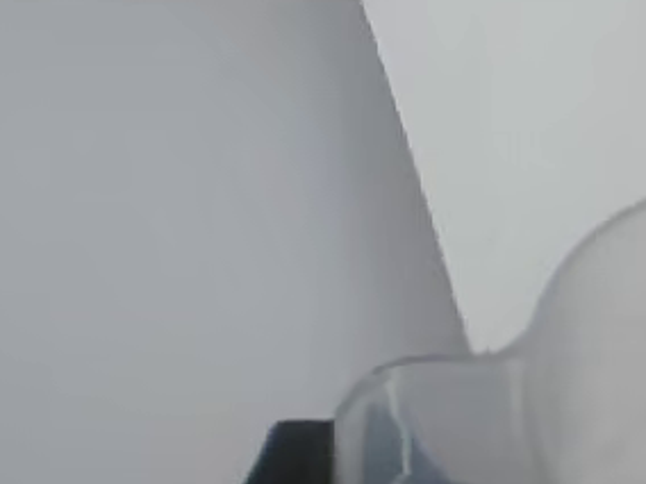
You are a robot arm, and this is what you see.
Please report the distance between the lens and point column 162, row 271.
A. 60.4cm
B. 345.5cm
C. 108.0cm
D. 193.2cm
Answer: A.
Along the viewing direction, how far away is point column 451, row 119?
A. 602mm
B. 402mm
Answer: A.
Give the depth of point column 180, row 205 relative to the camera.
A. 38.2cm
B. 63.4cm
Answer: B.
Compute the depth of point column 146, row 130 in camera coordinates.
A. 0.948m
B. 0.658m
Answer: B.
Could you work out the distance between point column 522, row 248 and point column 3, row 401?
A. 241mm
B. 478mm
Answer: A.
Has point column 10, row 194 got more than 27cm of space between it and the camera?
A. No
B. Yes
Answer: B.
